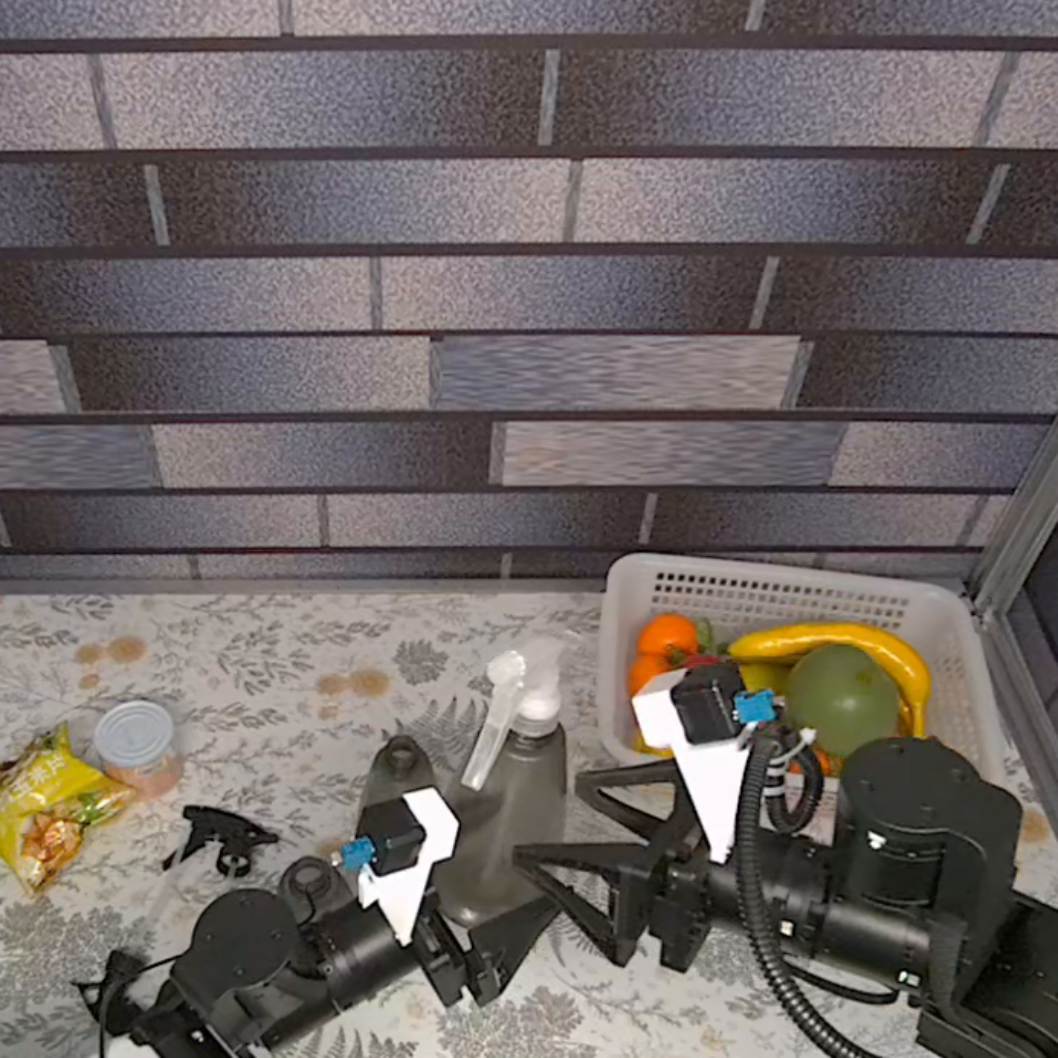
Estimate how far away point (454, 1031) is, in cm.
91.7
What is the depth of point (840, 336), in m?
1.05
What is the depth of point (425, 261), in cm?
98.7
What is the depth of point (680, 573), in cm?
111.7
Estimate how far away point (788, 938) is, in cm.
53.6
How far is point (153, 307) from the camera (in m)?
1.02
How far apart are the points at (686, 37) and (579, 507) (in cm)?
46.9
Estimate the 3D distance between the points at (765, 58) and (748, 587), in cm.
46.7
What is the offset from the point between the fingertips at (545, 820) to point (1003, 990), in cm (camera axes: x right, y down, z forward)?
17.8, 5.5, -14.7
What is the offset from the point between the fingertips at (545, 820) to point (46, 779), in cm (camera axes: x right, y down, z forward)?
-41.0, 0.9, 39.6
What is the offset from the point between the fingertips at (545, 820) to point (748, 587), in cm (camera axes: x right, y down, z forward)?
26.5, -17.6, 49.2
